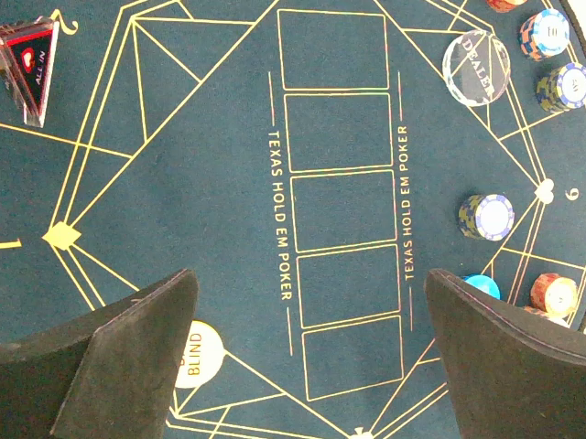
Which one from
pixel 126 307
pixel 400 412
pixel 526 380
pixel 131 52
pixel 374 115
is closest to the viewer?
pixel 526 380

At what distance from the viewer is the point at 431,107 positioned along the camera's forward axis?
33.0 cm

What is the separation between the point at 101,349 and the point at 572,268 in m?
0.438

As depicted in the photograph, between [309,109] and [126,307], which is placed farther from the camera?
[309,109]

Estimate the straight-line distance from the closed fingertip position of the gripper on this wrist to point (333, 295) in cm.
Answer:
18.0

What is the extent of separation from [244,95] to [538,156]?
0.280 metres

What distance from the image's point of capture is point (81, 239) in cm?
27.8

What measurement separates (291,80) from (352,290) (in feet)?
0.573

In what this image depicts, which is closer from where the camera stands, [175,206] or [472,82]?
[175,206]

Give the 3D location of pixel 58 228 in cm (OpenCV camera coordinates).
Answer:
(-15.8, 0.6, 27.5)

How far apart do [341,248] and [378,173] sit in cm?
6.9

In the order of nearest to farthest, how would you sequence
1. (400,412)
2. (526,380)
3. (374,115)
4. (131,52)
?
1. (526,380)
2. (131,52)
3. (374,115)
4. (400,412)

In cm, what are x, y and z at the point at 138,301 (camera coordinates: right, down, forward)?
(-4.2, 2.2, 10.9)

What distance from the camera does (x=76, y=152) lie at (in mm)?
274

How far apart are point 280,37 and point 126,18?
0.106 m

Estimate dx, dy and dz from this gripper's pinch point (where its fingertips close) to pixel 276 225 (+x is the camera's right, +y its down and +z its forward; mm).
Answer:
(-20, -16, 158)

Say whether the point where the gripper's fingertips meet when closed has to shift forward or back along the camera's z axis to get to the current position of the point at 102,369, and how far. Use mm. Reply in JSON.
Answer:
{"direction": "back", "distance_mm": 64}

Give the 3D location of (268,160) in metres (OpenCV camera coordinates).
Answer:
(-0.018, -0.045, 0.303)

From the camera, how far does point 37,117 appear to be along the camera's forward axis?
0.862ft

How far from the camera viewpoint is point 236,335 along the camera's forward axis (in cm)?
30.7

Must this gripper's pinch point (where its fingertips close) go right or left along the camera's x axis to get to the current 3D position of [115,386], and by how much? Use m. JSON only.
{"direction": "left", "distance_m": 0.048}

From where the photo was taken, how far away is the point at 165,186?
28.8 centimetres

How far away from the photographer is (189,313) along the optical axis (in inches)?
5.60

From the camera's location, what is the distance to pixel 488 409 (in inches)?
3.67

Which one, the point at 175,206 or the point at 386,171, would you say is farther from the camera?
the point at 386,171

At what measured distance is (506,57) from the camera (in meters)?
0.337

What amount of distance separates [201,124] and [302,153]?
0.254 ft
